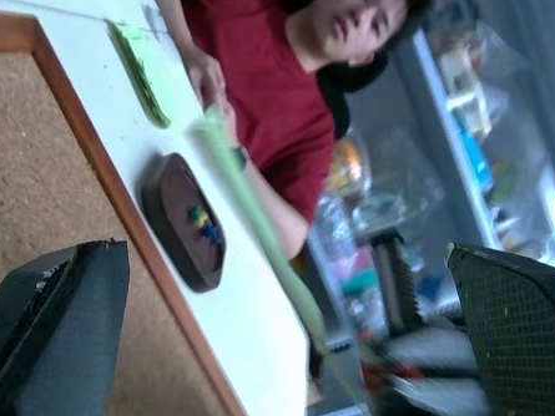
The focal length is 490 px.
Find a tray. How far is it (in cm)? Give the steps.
Position in the image: (183, 223)
Edge pixels: (151, 162), (216, 285)
Span in the image = sqrt((216 - 151)^2 + (285 - 162)^2) = 139 px
True span: about 10.2 cm
Distance from the camera = focal length * true span / span in the image = 490 * 10.2 / 139 = 36.0 cm
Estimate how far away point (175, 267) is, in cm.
32.9
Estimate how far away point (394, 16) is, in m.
0.92
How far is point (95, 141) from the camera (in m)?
0.26
